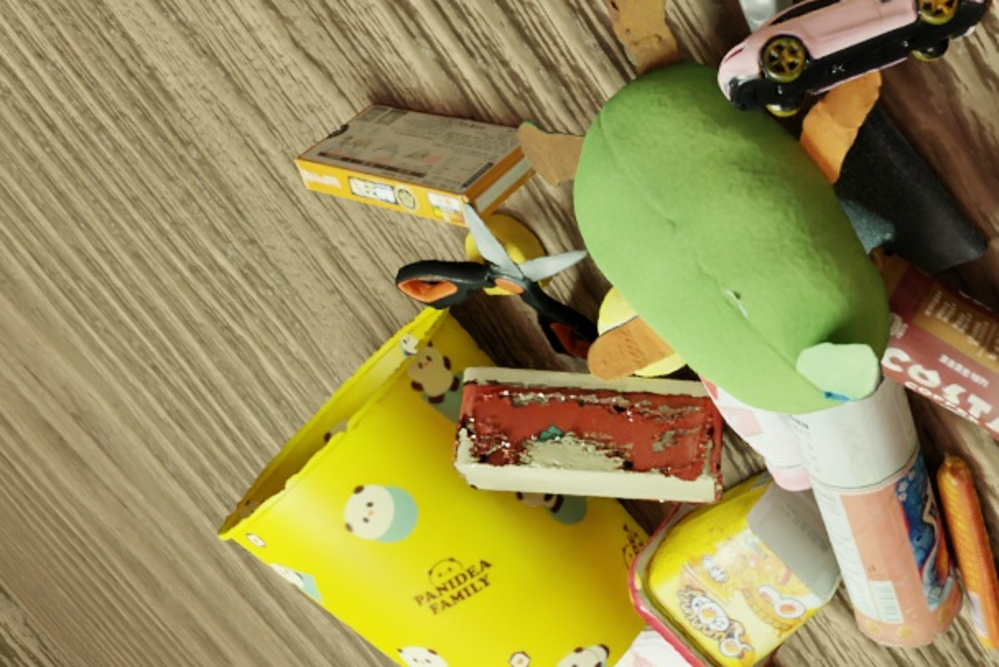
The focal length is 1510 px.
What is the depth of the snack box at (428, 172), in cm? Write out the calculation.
Edge pixels: (310, 146), (525, 182)
Physical span across the view ≈ 13.8 cm
Span in pixels = √((525 − 310)² + (182 − 146)²) = 218 px
Distance = focal length × physical span / span in pixels = 1510 × 13.8 / 218 = 95.6 cm
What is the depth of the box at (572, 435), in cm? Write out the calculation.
Edge pixels: (457, 426), (721, 445)
Physical span across the view ≈ 16.8 cm
Span in pixels = √((721 − 457)² + (445 − 426)²) = 265 px
Distance = focal length × physical span / span in pixels = 1510 × 16.8 / 265 = 95.7 cm
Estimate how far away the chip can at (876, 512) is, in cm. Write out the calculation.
Edge pixels: (844, 402), (927, 645)
Physical span across the view ≈ 15.0 cm
Span in pixels = √((927 − 844)² + (645 − 402)²) = 257 px
Distance = focal length × physical span / span in pixels = 1510 × 15.0 / 257 = 88.1 cm
